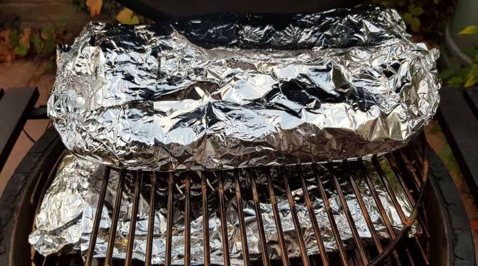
- Estimate the camera's range to the second foil wrapped bundle located at (243, 90). No need to be exact.
- roughly 455 millimetres
- Can you estimate how far pixel (303, 138) is from the second foil wrapped bundle located at (243, 90)? No need to be exact.
- roughly 76 millimetres
- Judge whether pixel (263, 146) lies more than 300 millimetres away from the camera.
- yes
- Distance from pixel (166, 120) to pixel (263, 146)? No need to be exact.
- roughly 97 millimetres
- I'd like the distance from the camera to pixel (303, 138). No need to be exact.
- roughly 438 millimetres
- Camera-to-pixel (166, 120) range? No need to be exact.
- roughly 440 millimetres
